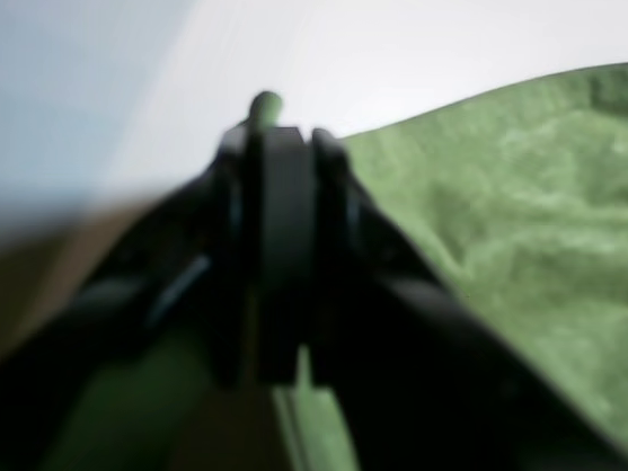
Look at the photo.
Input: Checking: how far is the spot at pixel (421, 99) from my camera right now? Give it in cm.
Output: roughly 23.6 cm
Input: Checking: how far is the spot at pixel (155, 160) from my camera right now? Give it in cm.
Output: roughly 19.0 cm
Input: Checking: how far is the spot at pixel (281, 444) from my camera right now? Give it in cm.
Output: roughly 18.4 cm
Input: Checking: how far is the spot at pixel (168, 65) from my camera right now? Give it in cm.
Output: roughly 19.9 cm
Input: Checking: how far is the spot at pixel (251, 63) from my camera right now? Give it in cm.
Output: roughly 21.1 cm
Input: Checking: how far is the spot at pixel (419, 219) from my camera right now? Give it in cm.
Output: roughly 22.0 cm
